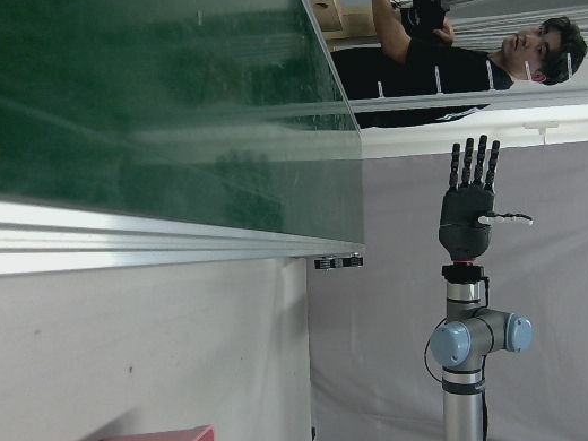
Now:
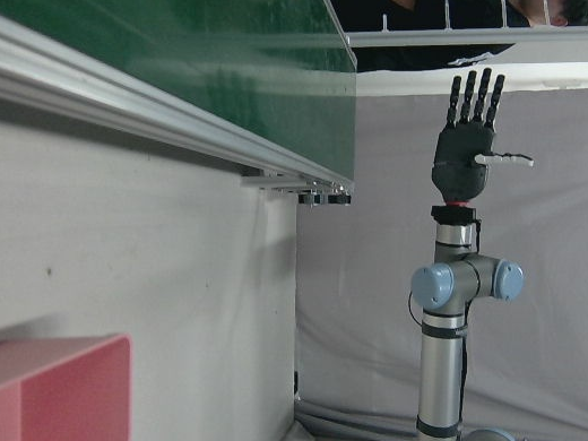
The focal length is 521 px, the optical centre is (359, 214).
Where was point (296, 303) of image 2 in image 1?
[310, 361]
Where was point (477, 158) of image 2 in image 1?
[481, 219]
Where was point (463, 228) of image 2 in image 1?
[472, 286]
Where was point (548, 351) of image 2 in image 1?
[557, 393]
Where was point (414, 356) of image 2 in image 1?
[428, 408]
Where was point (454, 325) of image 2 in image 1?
[473, 380]
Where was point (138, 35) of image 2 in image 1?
[259, 199]
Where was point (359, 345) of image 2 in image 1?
[373, 399]
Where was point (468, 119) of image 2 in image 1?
[469, 182]
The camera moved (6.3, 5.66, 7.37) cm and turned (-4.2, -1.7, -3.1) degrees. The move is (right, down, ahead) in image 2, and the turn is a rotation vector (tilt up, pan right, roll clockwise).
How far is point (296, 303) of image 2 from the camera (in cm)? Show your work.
In image 1: (310, 361)
Lens distortion: small
With the camera's turn undone = (310, 361) rotated by (4.2, 1.7, 3.1) degrees = (320, 318)
Disparity in x = 320 - 296 = 24 px
Pixels from centre = 320 - 359 = -39 px
Depth = (focal length * move right - pixels from centre * move ahead) / disparity = (521 * 6.3 - (-39) * 7.37) / 24 = (3282.3 - (-287.43)) / 24 = 3569.73 / 24 = 148.7 cm
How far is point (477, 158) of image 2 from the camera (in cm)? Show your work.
In image 1: (481, 219)
Lens distortion: small
With the camera's turn undone = (481, 219) rotated by (4.2, 1.7, 3.1) degrees = (498, 188)
Disparity in y = 188 - 158 = 30 px
Pixels from centre = 188 - 214 = -26 px
Depth = (focal length * move down - pixels from centre * move ahead) / disparity = (521 * 5.66 - (-26) * 7.37) / 30 = (2948.86 - (-191.62)) / 30 = 3140.48 / 30 = 104.7 cm
